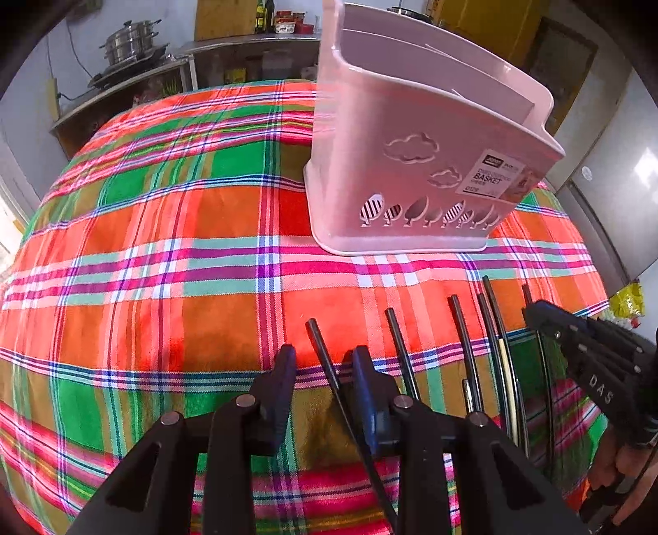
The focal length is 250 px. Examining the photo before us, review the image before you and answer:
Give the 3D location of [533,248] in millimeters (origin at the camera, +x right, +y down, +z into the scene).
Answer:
(207, -40, 187)

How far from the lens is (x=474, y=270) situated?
0.164 metres

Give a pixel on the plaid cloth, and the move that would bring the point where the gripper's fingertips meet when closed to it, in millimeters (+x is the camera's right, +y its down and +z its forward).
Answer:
(164, 247), offset (-105, -61, 9)

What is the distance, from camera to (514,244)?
0.185m

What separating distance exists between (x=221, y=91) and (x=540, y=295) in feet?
1.649

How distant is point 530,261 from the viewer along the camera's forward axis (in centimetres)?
17.8

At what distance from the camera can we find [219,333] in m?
0.123

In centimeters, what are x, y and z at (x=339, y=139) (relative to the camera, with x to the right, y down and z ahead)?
(0.6, -6.4, 9.6)

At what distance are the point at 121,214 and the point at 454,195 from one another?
238mm

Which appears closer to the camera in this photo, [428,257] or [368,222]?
[368,222]

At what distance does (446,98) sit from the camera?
0.067 meters

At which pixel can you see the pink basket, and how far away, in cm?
(411,165), 10.2 cm

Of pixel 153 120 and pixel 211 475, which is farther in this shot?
pixel 153 120

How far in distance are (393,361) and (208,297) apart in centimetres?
10.7

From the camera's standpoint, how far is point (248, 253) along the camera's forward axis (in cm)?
14.6

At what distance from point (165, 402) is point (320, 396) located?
0.082 meters

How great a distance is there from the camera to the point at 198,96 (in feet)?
0.920

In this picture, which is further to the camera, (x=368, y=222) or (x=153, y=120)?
(x=153, y=120)

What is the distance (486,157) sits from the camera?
0.095 metres
